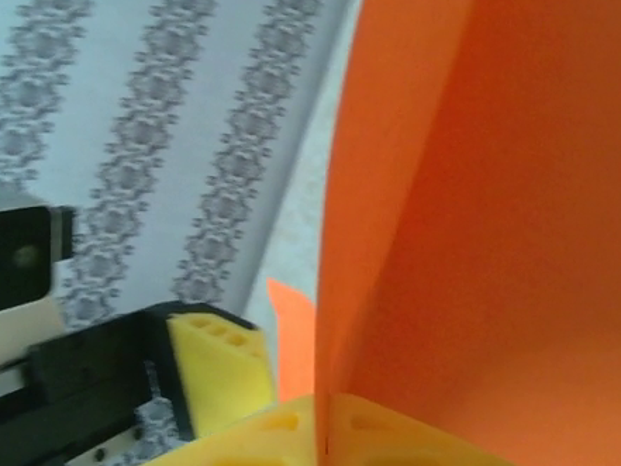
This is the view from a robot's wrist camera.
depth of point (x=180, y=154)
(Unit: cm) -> 70.3 centimetres
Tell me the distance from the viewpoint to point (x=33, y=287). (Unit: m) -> 0.211 metres
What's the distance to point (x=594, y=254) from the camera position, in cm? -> 18.8 centimetres
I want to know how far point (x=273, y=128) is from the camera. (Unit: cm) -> 74.8 centimetres
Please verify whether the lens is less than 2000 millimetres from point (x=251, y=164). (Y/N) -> Y
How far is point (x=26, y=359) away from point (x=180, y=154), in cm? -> 51.0 centimetres
